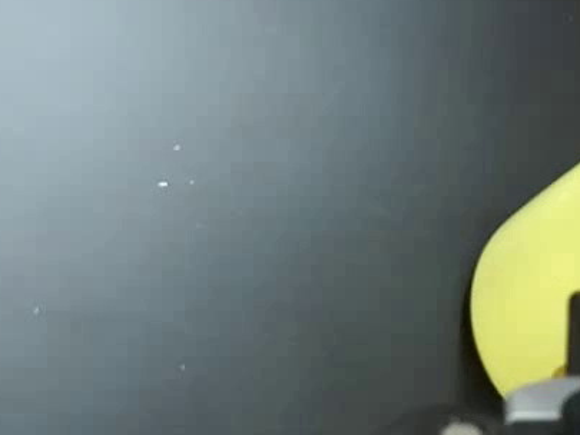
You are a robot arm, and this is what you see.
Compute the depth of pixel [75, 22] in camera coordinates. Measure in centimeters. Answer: approx. 32.7 centimeters
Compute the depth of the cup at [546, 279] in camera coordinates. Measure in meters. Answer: approx. 0.294 meters
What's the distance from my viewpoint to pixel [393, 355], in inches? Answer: approx. 12.7 inches
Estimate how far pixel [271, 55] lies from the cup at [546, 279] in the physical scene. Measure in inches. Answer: approx. 4.6 inches
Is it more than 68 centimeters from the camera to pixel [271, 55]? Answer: no
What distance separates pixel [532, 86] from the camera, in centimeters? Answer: approx. 38.3 centimeters
